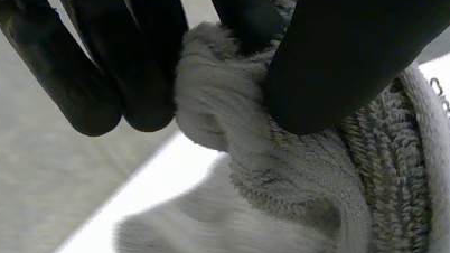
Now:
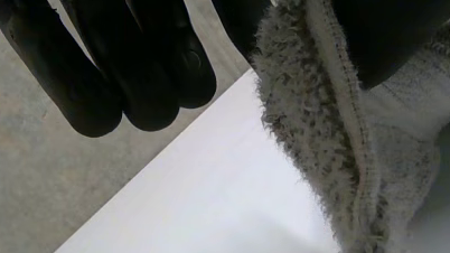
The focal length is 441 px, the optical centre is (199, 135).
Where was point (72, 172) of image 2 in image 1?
out of view
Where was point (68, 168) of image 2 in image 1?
out of view
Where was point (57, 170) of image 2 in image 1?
out of view
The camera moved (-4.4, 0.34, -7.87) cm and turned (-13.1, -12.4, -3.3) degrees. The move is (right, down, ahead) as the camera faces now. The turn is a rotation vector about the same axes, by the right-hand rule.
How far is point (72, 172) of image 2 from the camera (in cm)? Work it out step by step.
Match in image 1: out of view, so can't triangulate
Depth by eye ≈ 62.5 cm
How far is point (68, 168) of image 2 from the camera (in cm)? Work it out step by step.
Match in image 1: out of view, so can't triangulate
Depth by eye ≈ 62.3 cm
